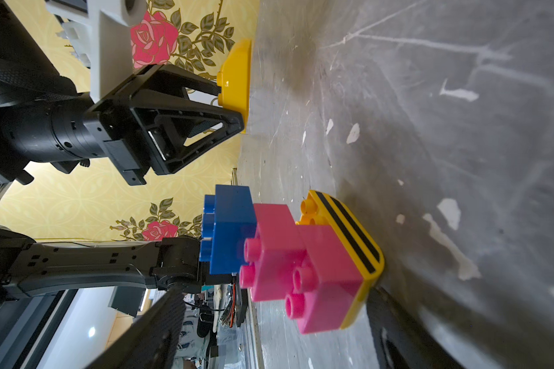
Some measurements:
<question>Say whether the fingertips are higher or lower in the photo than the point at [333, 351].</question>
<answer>Higher.</answer>
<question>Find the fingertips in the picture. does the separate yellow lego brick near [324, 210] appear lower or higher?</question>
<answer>Higher.</answer>
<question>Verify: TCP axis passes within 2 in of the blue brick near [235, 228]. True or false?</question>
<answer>True.</answer>
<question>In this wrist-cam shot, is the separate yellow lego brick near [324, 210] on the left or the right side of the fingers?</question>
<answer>right</answer>
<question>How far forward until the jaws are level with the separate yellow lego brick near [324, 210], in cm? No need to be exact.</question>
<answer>3</answer>
